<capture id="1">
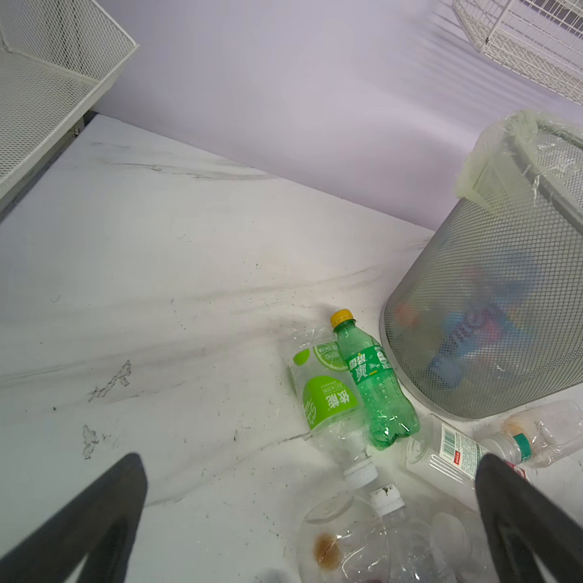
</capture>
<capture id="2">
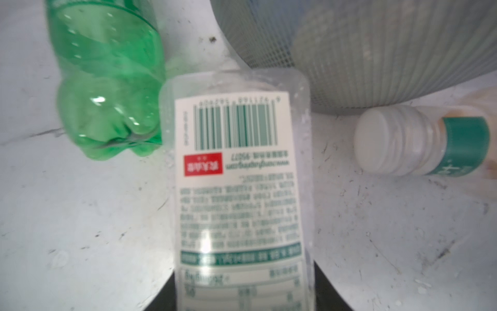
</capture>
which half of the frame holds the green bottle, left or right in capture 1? Right.
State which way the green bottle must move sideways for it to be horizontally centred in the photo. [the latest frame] Right.
